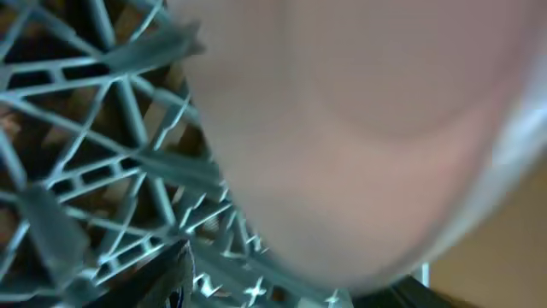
A string stretched from the point at 135,17 to the point at 18,249 would measure 126 millimeters.
A string stretched from the point at 57,109 to the point at 179,148 would measure 68 millimeters.
A string stretched from the point at 184,121 to the point at 500,232 would measure 565 millimeters.
From the lens, the point at 57,109 is about 129 millimeters away.
Between the point at 18,249 and the point at 135,17, the more distant from the lens is the point at 135,17.
Comparing the point at 179,148 with the point at 500,232, the nearer to the camera is the point at 179,148.
The range from the camera to the point at 184,121 is 179 millimeters.
From where the picture was taken, the point at 186,106 is about 176 millimeters away.
